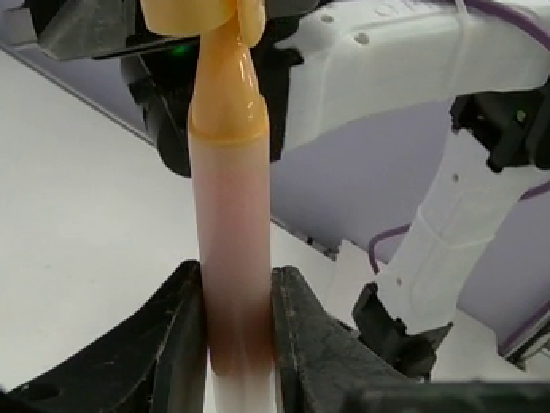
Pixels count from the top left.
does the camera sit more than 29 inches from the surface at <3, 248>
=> nope
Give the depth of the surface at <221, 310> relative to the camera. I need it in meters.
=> Somewhere near 0.122 meters.
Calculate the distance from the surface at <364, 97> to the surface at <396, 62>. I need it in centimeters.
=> 2.4 centimeters
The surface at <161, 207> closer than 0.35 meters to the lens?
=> nope
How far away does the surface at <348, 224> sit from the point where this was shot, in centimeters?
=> Roughly 90.2 centimeters.
